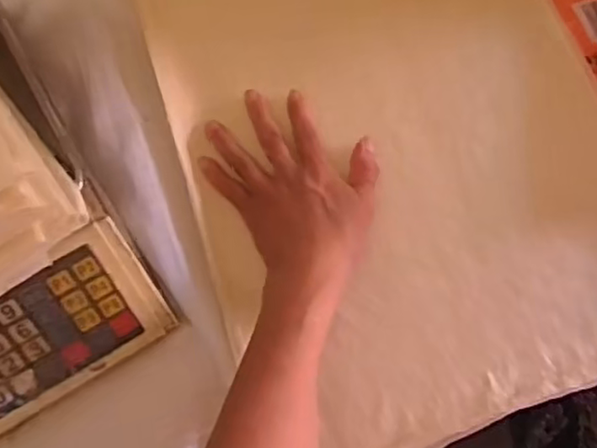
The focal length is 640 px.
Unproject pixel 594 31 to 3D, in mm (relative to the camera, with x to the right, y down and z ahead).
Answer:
(256, -166, 525)

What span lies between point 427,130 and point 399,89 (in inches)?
1.79

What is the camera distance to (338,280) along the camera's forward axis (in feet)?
1.45

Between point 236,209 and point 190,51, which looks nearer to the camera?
point 236,209

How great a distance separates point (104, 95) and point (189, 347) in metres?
0.21

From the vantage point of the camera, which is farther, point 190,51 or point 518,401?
point 190,51

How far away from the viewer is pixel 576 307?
0.47 m

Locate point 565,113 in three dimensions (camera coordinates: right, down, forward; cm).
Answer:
(20.9, -8.7, 48.2)

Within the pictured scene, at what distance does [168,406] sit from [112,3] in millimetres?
333

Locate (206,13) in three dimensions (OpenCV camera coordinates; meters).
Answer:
(-0.078, -0.182, 0.550)

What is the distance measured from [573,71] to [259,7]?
0.27 meters

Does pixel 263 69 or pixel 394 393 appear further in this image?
pixel 263 69

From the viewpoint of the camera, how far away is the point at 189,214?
488mm

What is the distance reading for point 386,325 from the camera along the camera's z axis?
0.47m

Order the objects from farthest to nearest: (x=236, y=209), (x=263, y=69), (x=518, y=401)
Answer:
(x=263, y=69) > (x=236, y=209) > (x=518, y=401)

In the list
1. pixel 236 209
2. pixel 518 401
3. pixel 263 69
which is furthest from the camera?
pixel 263 69

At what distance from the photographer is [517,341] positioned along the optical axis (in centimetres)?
46.8

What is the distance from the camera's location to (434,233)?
1.609ft

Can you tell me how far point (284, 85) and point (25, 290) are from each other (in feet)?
0.81

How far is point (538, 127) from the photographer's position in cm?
48.6

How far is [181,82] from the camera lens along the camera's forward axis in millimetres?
525

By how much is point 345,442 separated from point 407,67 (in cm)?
29.7

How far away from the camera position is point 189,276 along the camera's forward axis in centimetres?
47.9
